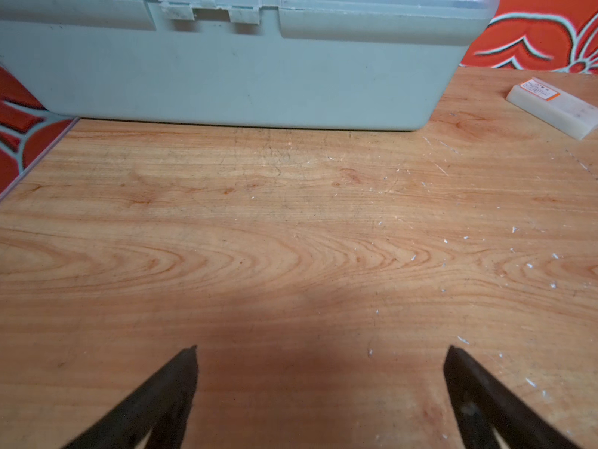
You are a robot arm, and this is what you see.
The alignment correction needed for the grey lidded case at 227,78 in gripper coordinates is 7.7 cm left and 9.0 cm up.
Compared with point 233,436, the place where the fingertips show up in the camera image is higher.
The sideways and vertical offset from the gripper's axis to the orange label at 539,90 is 28.2 cm right and 7.9 cm up.
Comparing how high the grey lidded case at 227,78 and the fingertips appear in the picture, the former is higher.
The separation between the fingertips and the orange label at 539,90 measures 41.3 cm.
